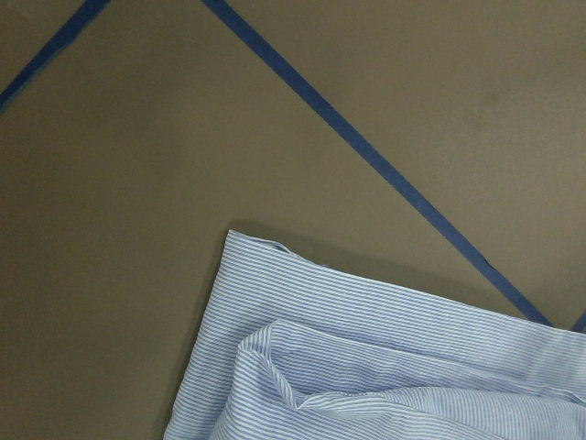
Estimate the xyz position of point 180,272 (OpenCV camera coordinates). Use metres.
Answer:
(-0.071, 0.032, 0.269)

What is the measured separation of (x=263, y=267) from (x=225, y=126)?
91 mm

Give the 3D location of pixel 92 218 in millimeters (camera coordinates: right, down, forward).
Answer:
(-121, -2, 256)

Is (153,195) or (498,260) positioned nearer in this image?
(153,195)

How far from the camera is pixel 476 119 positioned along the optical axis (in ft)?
0.957

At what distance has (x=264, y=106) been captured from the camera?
0.267 metres

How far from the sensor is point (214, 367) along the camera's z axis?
27.1cm

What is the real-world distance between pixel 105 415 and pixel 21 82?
20.8 cm

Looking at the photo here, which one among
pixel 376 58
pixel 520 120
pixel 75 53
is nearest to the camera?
pixel 75 53

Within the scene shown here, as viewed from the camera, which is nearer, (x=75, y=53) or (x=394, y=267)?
(x=75, y=53)

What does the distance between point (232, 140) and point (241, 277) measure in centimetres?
8.6

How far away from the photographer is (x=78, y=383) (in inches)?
10.44

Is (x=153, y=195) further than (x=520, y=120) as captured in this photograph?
No

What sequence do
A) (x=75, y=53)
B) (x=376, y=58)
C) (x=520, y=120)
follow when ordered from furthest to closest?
1. (x=520, y=120)
2. (x=376, y=58)
3. (x=75, y=53)

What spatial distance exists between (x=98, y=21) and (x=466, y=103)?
0.777 ft

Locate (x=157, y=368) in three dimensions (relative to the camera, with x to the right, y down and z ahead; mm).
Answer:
(-87, 93, 273)

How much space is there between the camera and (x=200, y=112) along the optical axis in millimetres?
260

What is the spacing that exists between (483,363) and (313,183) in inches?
7.17

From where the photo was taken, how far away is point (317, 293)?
0.273m

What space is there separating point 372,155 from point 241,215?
0.095 m

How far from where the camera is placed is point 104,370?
26.7 cm

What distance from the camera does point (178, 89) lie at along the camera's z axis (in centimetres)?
25.7

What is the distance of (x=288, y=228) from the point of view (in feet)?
0.910
